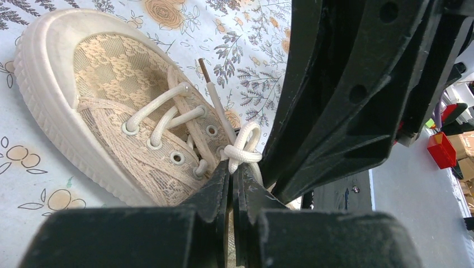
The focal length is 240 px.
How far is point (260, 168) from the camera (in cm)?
14.6
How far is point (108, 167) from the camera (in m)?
0.130
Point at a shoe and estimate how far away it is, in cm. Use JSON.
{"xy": [122, 114], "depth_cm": 13.5}
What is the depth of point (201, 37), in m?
0.284
